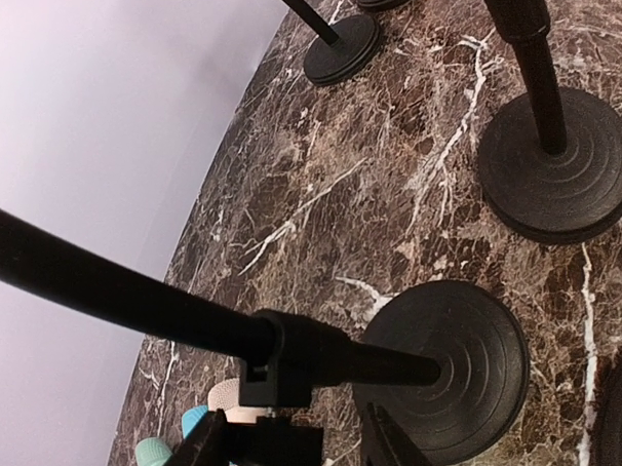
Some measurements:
Which direction, right or left, do you sweep the beige microphone seen at column 224, row 395 to get it farther from the gripper, as the camera sees it? Answer: left
After a vertical flip of this frame, where would the tall stand seen at column 552, row 145 appear: left or right? Answer: right
If someone wants to set a spoon beside the beige microphone seen at column 224, row 395 on the same side as the gripper, which side, left or right, in the camera's view should they use? Answer: right
Which half of the photo would you search to find the part of the tall stand seen at column 552, row 145, right or left? Answer: right
